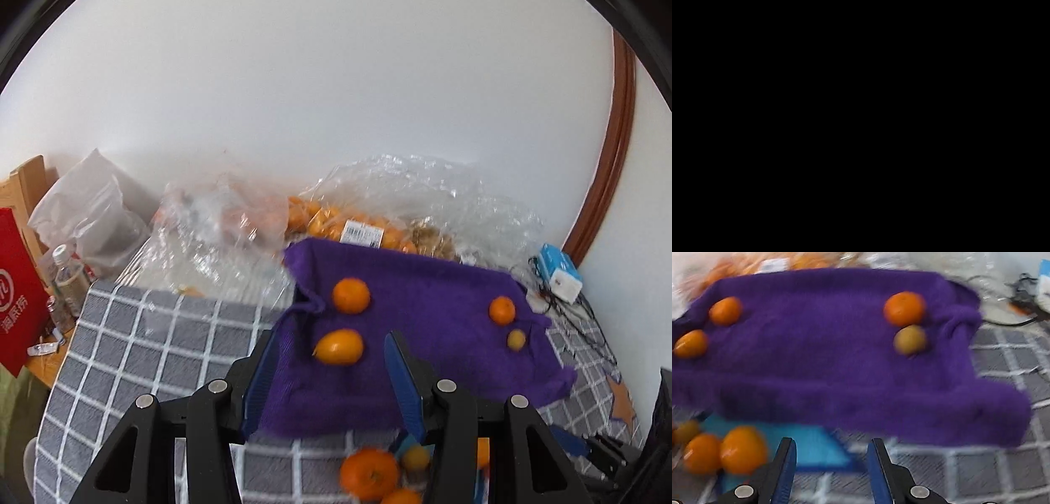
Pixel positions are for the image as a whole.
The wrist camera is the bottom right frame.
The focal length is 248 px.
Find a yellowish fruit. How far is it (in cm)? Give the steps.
Position in the image: (910, 339)
Endpoints: (904, 328), (916, 353)
Span in the image = √((916 − 904)² + (353 − 328)²) = 28 px
Physical span ≈ 2.5 cm
Distance = focal length × physical span ÷ span in the image = 248 × 2.5 ÷ 28 = 22.1 cm
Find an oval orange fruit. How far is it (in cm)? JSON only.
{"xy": [691, 344], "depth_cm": 24.2}
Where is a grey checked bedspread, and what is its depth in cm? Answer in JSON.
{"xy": [987, 470], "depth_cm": 14.0}
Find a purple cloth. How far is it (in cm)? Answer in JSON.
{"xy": [827, 374], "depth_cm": 21.5}
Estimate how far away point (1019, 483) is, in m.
0.126
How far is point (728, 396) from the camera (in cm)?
18.3
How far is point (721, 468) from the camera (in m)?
0.162
